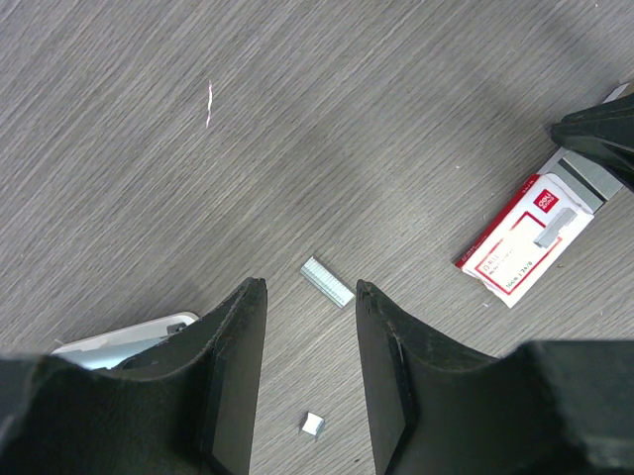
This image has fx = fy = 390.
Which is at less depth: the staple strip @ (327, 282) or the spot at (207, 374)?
The spot at (207, 374) is in front.
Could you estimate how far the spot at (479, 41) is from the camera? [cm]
Its depth is about 20.8 cm.
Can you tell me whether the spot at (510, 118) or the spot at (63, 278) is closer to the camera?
It's the spot at (510, 118).
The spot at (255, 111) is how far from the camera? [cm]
The camera is 22.2 cm from the spot at (255, 111).
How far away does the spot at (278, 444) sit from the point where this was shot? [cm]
About 26.3 cm.
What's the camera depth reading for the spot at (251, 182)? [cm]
Roughly 23.0 cm from the viewpoint.
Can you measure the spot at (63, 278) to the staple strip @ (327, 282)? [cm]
roughly 17.0 cm
